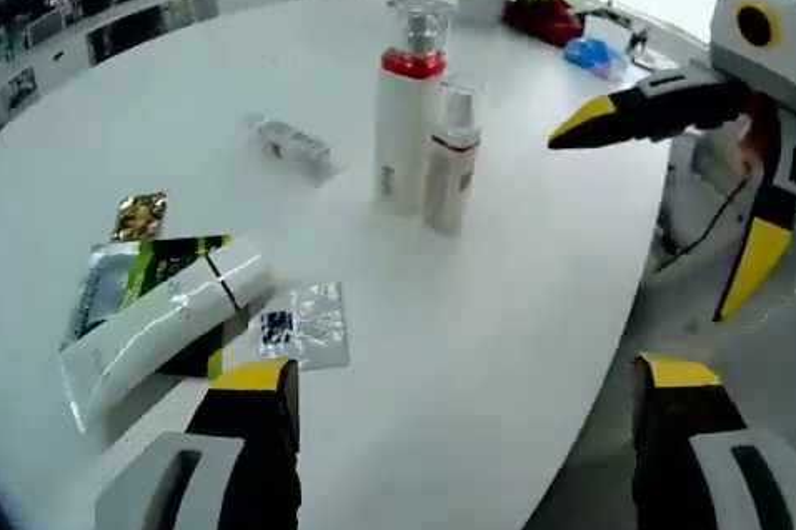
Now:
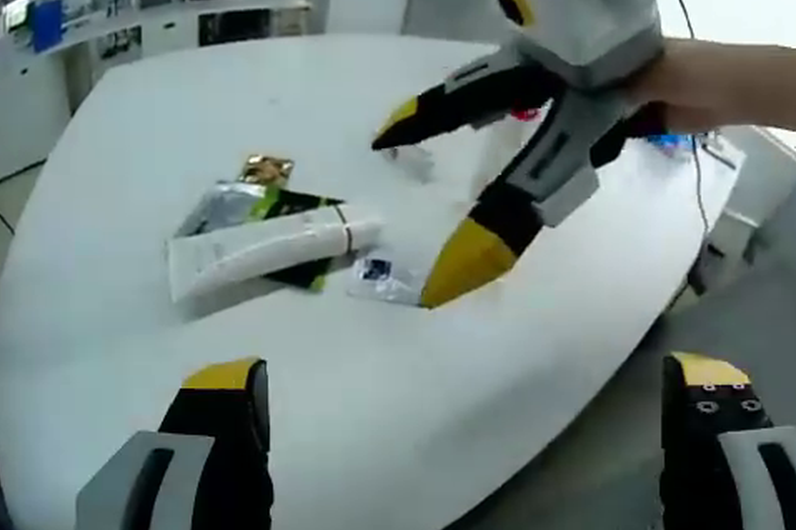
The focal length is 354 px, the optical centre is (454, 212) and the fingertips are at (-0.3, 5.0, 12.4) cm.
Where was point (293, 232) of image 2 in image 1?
[164, 312]
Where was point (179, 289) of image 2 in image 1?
[80, 416]
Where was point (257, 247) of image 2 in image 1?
[133, 343]
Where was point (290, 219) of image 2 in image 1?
[162, 289]
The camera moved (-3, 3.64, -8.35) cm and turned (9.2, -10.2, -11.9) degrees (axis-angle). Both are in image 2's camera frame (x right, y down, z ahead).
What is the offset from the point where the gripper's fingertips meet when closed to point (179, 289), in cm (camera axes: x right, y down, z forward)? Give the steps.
Match in image 1: (80, 416)
Lens distortion: too large to triangulate
Estimated depth ≈ 19.5 cm
Right of the camera ≈ -20.1 cm
Down from the camera ≈ 5.6 cm
Offset = (right, down, depth) - fingertips = (-20.1, 5.6, 19.5) - (-0.3, 5.0, 12.4) = (-19.8, 0.6, 7.1) cm
Between the fingers? no
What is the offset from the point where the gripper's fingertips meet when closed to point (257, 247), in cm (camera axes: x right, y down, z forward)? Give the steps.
Match in image 1: (133, 343)
Lens distortion: too large to triangulate
Estimated depth ≈ 23.8 cm
Right of the camera ≈ -15.0 cm
Down from the camera ≈ 2.7 cm
Offset = (right, down, depth) - fingertips = (-15.0, 2.7, 23.8) - (-0.3, 5.0, 12.4) = (-14.7, -2.3, 11.4) cm
Between the fingers? no
